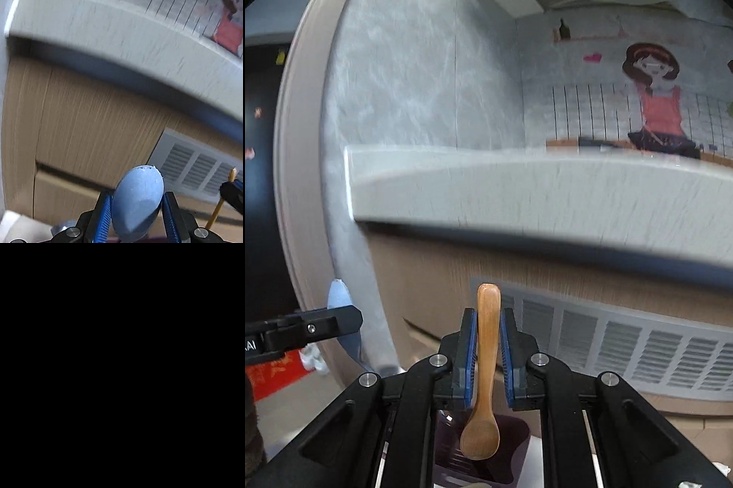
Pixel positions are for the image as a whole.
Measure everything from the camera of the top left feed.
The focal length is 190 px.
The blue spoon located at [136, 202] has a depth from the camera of 10 cm.
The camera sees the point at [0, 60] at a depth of 17 cm.
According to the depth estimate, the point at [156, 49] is 16 cm from the camera.
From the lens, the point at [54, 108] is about 21 cm away.
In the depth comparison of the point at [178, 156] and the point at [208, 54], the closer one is the point at [208, 54].
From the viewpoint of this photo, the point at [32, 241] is 23 cm away.
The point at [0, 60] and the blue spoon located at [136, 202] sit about 19 cm from each other.
